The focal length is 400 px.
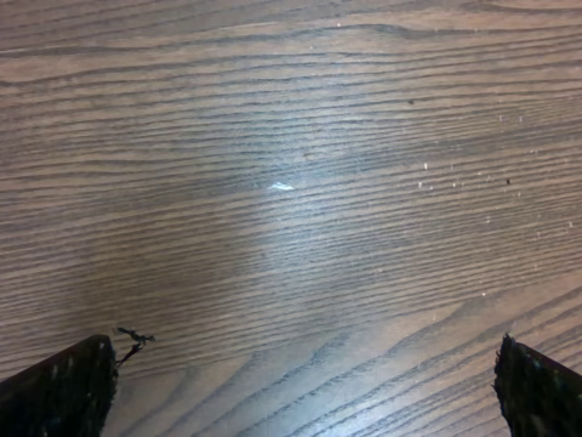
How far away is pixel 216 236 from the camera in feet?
0.655

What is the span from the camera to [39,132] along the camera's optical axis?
0.189 metres

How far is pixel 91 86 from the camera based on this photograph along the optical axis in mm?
191

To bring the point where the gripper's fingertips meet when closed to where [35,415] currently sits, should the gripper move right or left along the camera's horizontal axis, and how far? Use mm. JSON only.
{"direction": "left", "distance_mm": 49}

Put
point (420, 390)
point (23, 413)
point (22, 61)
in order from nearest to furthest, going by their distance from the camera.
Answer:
point (23, 413)
point (22, 61)
point (420, 390)

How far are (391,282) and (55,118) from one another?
0.607 feet

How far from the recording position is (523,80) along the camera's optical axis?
0.718ft

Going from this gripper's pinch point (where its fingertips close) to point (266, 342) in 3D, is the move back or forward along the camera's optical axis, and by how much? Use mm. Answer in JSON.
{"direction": "forward", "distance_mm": 108}

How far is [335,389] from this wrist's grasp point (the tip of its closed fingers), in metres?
0.128

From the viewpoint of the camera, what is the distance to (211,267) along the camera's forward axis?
200mm

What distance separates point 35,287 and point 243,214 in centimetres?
10.2

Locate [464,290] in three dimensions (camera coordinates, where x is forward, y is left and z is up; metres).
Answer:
(0.217, -0.098, -0.041)

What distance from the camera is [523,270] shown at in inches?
8.70

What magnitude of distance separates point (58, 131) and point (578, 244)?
289 mm

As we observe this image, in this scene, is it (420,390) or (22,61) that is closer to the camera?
(22,61)

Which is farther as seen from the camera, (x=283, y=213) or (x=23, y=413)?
(x=283, y=213)

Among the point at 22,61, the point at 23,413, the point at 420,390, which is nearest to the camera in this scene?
the point at 23,413

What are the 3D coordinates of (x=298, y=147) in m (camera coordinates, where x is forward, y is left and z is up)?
(0.204, -0.004, 0.037)

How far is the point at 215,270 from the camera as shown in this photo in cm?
20.0

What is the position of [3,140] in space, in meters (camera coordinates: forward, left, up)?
(0.187, 0.133, 0.036)

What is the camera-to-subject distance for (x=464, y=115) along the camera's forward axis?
0.215 metres

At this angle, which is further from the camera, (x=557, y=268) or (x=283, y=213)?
(x=557, y=268)

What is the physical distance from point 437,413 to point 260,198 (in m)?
0.155

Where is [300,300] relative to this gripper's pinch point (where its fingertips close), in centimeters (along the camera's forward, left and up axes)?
(11.0, -0.1, -0.9)

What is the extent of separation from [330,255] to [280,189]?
4.3 cm

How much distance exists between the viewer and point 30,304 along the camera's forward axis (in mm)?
190

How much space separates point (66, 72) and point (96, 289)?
4.08 inches
